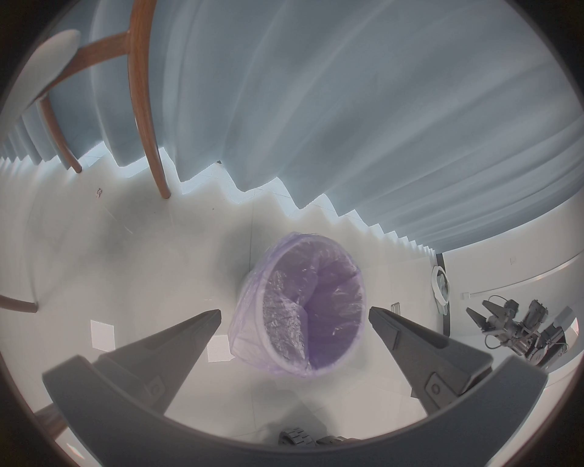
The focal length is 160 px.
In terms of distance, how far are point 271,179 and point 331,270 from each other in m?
0.332

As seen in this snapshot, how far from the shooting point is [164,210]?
0.350 meters

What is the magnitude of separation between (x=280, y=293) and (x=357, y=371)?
0.647m

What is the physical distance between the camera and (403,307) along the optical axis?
829 mm

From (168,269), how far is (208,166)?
306 mm

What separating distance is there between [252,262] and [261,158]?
0.922 feet

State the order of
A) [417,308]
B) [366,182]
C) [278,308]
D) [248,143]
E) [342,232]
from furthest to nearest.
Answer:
[417,308] > [342,232] > [366,182] > [248,143] > [278,308]

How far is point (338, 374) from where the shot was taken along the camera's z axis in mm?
493

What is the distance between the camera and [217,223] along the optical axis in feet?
1.388

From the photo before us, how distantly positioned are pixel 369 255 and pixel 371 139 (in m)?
0.629

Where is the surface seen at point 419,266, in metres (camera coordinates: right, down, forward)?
(1.129, 0.287, 1.143)

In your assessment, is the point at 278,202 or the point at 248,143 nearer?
the point at 248,143

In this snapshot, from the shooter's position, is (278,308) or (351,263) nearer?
(278,308)

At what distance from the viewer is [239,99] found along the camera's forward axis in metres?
0.261

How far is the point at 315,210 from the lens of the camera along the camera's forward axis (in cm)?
66.0

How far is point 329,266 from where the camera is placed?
0.355 metres

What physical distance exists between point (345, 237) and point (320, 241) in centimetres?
43.2

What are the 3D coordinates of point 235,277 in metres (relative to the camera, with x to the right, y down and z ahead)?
(-0.154, 0.119, 0.406)

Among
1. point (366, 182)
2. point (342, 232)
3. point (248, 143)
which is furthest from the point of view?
point (342, 232)

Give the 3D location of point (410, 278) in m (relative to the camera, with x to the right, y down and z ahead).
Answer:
(0.879, 0.330, 0.979)

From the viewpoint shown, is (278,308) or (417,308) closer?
(278,308)

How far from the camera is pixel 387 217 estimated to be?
0.710 metres

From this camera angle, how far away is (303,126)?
30.6 cm
